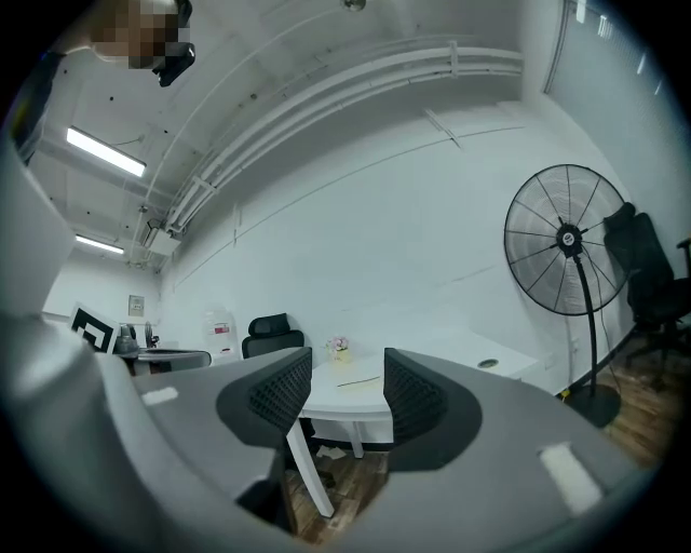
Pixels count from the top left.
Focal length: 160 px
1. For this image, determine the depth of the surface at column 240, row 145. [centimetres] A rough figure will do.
121 cm
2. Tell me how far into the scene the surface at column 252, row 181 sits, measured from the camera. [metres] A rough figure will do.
1.89 m
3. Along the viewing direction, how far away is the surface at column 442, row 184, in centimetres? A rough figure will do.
99 cm
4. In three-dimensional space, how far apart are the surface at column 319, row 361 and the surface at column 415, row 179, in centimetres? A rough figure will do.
151 cm
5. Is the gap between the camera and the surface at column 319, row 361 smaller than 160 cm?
Yes
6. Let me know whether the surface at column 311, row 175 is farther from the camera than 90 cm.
Yes
